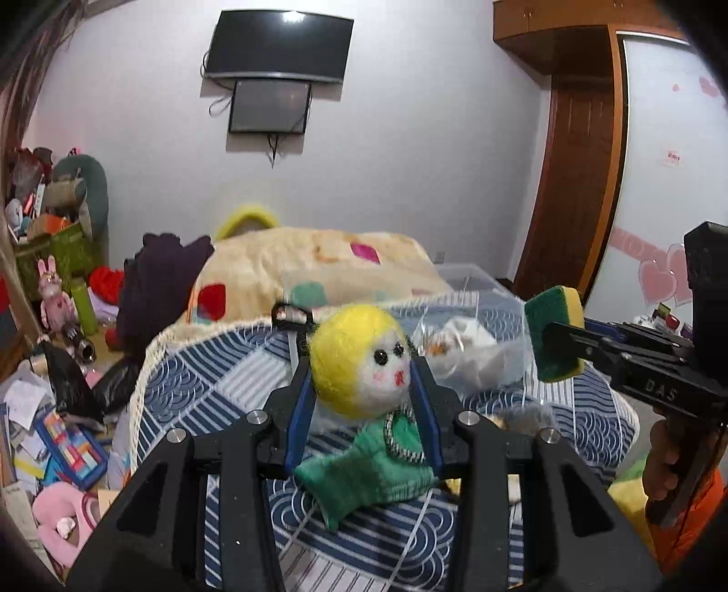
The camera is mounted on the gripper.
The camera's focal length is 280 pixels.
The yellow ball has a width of 39 mm.
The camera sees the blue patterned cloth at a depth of 240 mm.
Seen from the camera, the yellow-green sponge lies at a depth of 163 mm.
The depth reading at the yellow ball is 100 mm.
